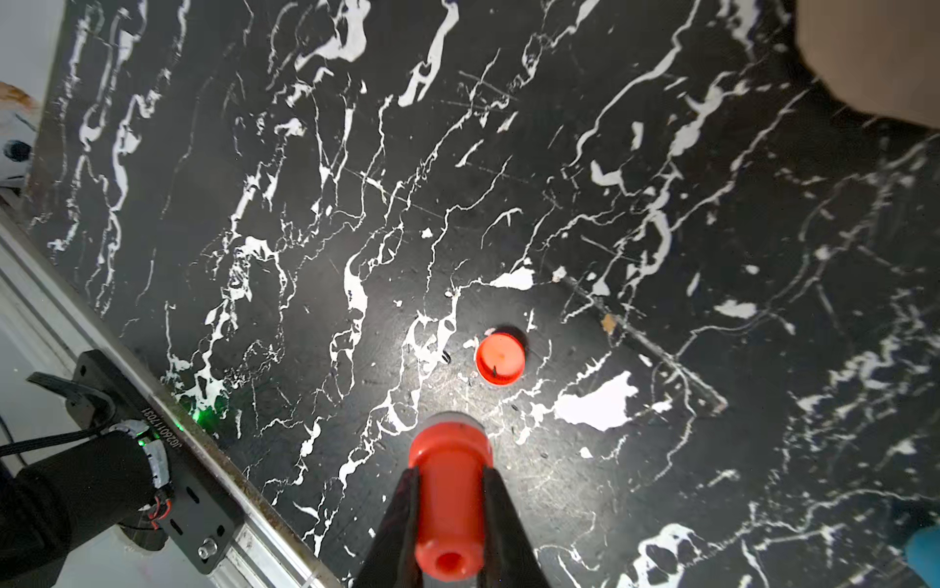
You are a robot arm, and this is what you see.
1. Width across the round red cap, please. Use cm. Reply in plain English.
Just about 2.7 cm.
2. What's the camera's distance to the round red cap (cm)? Reply in plain English.
Looks like 17.9 cm.
3. how far between the round red cap at (500, 358) and the black marble table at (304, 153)
Use cm. Reply in plain English.
It's about 16.5 cm.
4. Compare the depth of the black marble table and the red stamp. Which is farther? Reply in plain English.
My answer is the black marble table.
